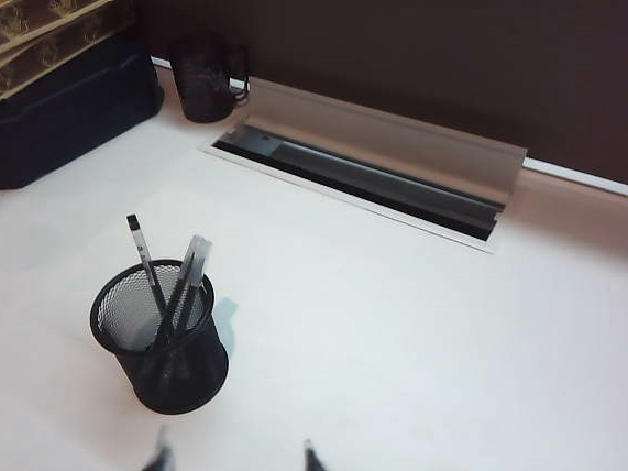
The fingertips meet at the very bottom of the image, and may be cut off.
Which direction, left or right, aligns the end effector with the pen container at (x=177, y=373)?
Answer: left
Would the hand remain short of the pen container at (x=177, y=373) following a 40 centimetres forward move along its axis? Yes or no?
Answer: no
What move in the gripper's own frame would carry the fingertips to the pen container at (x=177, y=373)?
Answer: left 7.5 centimetres / down 18.7 centimetres / forward 21.5 centimetres
